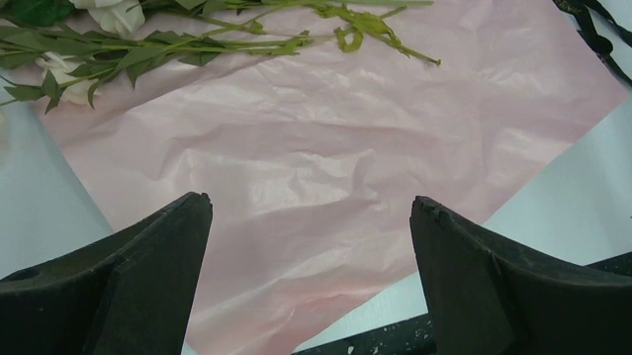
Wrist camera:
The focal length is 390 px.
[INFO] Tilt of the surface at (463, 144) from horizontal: 4 deg
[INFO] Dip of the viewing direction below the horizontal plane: 67 deg
